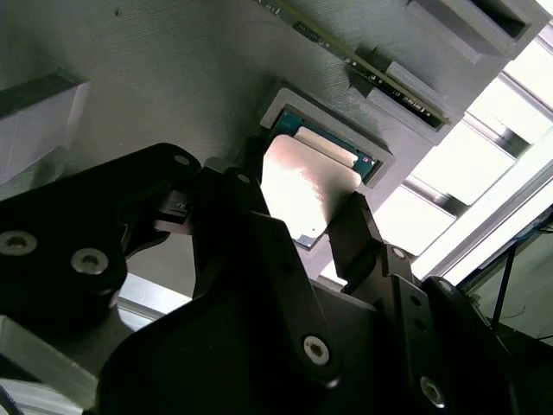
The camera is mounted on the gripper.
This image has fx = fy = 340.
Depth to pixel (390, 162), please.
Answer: 146 millimetres
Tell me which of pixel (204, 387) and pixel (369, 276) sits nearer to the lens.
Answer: Pixel (204, 387)
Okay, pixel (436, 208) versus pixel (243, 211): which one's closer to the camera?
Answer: Pixel (243, 211)
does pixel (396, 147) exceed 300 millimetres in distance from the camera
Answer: No
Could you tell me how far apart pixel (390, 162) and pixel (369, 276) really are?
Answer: 54 millimetres
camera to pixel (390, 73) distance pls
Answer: 114 millimetres
